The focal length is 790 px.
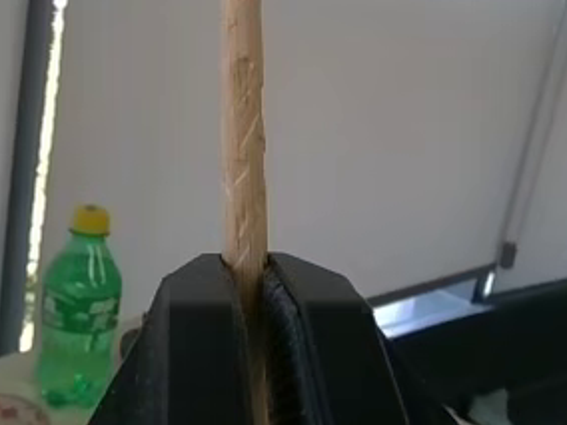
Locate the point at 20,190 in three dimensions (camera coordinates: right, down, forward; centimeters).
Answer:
(-28.4, -2.4, 82.6)

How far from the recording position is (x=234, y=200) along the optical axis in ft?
0.323

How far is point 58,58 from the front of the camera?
820 millimetres

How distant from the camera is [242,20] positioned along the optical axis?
10.2cm

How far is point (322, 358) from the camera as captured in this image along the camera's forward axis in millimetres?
72

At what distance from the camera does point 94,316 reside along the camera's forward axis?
0.636 meters

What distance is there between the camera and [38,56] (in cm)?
79.4

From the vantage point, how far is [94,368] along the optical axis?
64.7 cm

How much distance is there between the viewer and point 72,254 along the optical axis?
649 millimetres

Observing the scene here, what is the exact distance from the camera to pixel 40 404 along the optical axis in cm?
64.9
